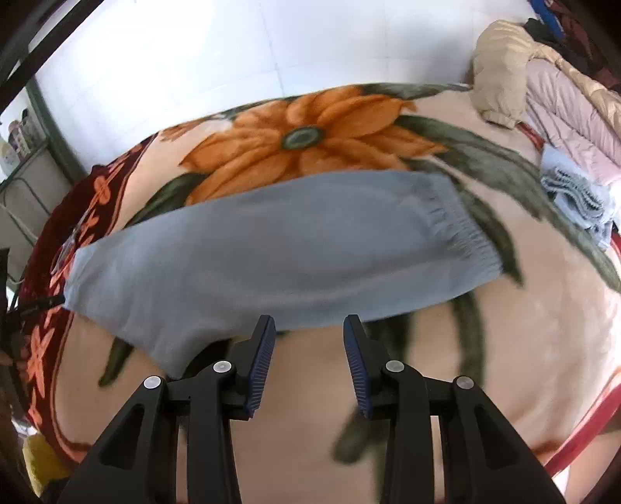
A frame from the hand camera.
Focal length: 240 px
Distance of point 399,244 from the lens (inches)? Digits only.
7.6
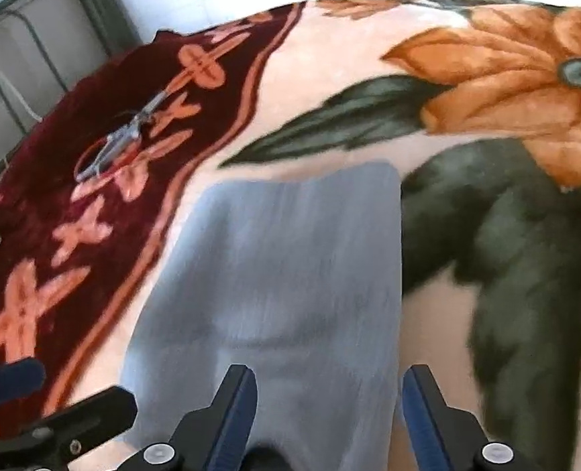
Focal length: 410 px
Distance of point 520,9 from the lens (inches)? Digits only.
19.0
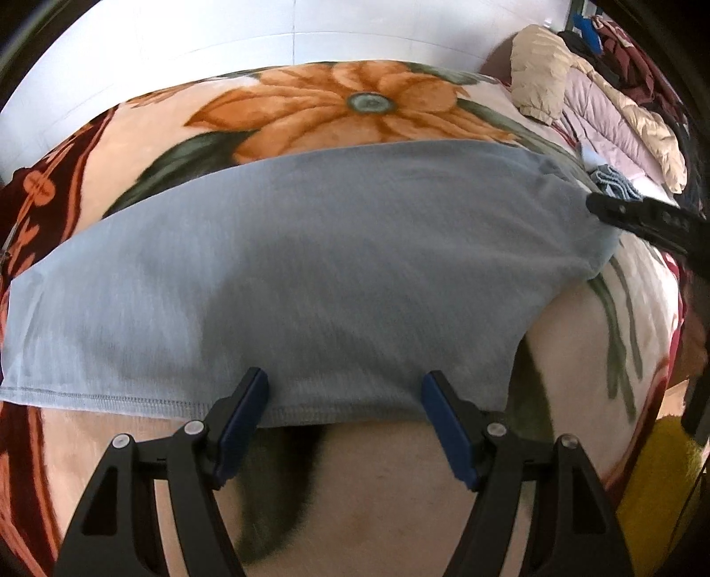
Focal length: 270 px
Distance of point 350,151 from the lens (inches)? Digits only.
8.0
